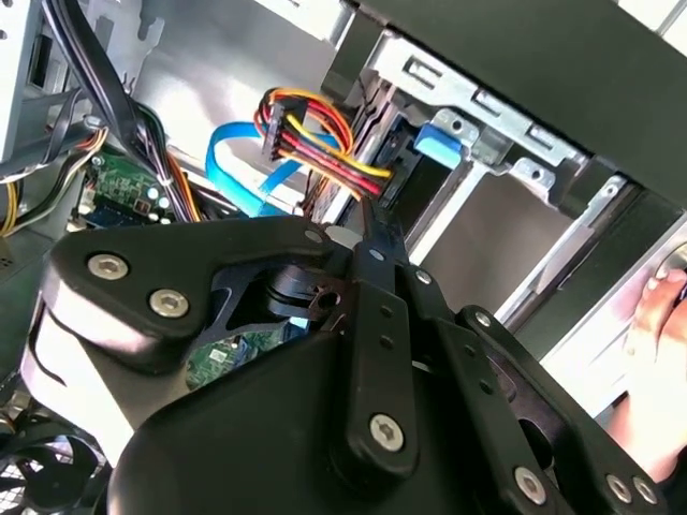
Question: What's the as-the-crow-flies distance from the surface at 426,416 to the surface at 459,296? (in millimeters) Leave out the unit.
Answer: 178

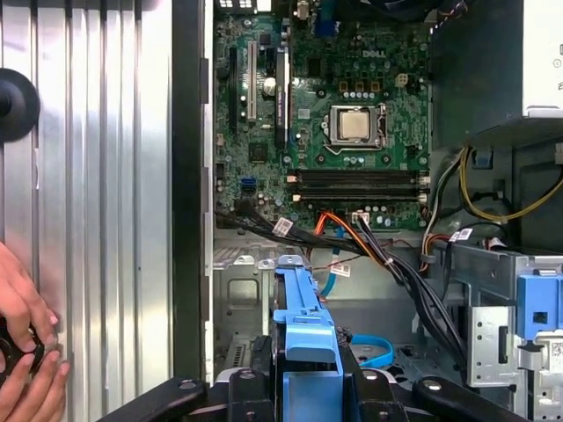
Question: What's the as-the-crow-flies distance from the surface at 204,108 to the surface at 545,272? (in millimeters) Leave out the unit.
Answer: 276

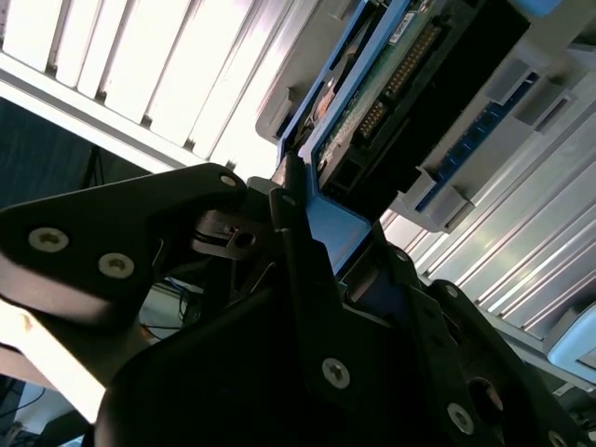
Question: What's the as-the-crow-flies distance from the surface at 535,392 to the surface at 567,158? (in millimeters) Leave out the unit.
Answer: 320

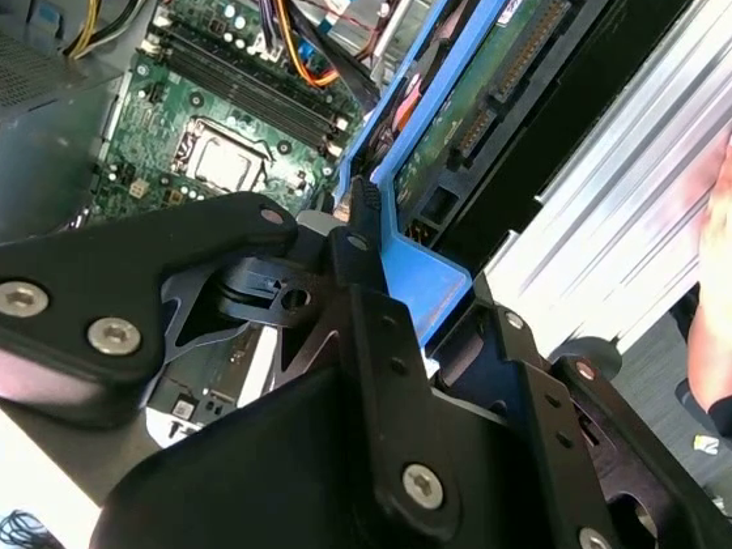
Question: What's the as-the-crow-flies distance from the surface at 578,273 to the surface at 297,289? (in millimeters) Leave out the unit.
Answer: 432

